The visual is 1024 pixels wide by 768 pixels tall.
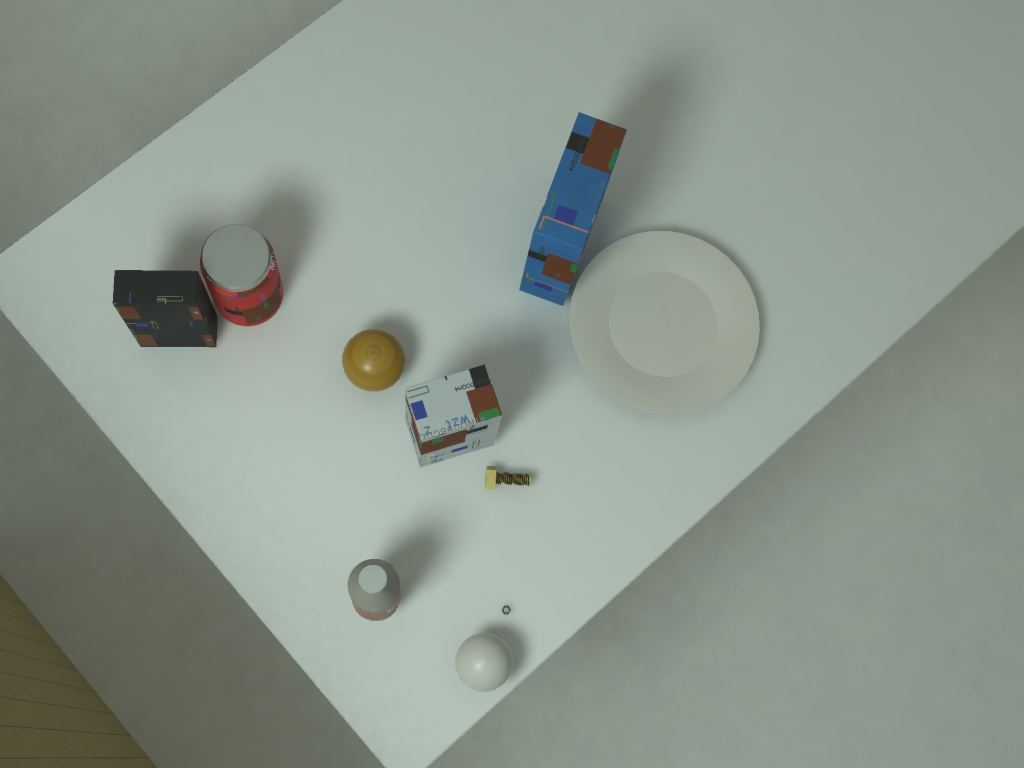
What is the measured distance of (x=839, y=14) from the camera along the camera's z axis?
193.7cm

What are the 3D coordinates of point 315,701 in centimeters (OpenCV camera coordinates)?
(-34.8, 56.2, 254.0)

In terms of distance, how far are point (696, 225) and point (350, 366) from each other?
487 millimetres

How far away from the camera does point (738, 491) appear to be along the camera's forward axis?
269.0 cm

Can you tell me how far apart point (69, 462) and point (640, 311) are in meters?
1.283

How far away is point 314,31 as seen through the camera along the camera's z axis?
1.876 metres

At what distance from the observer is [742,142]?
1.879 m

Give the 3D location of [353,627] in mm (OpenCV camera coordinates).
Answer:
(-186, 286, 1687)

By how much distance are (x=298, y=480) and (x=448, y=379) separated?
25.3 centimetres

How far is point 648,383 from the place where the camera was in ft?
5.837

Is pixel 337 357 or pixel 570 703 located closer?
pixel 337 357

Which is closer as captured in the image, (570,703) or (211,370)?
(211,370)

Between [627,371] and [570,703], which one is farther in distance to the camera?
[570,703]

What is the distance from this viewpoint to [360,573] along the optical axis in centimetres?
152.8

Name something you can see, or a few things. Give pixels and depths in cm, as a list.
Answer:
- jar [241,274]: 163.6 cm
- bottle [374,589]: 152.5 cm

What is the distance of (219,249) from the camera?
5.386 feet

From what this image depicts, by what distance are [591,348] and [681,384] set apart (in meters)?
0.120

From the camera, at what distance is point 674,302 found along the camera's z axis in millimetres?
1813
